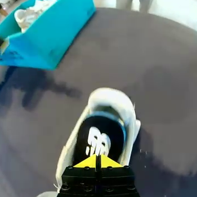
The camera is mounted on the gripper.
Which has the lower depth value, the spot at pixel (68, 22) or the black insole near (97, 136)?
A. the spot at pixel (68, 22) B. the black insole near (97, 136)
B. the black insole near (97, 136)

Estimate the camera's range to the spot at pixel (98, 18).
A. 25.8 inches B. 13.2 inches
B. 13.2 inches

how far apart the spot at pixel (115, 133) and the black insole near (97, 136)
0.9 inches

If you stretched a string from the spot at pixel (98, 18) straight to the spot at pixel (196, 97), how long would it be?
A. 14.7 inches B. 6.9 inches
A. 14.7 inches

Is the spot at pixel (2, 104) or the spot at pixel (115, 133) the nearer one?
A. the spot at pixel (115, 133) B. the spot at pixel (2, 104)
A. the spot at pixel (115, 133)

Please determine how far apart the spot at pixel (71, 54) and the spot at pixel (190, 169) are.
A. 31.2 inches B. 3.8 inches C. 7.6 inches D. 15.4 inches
D. 15.4 inches

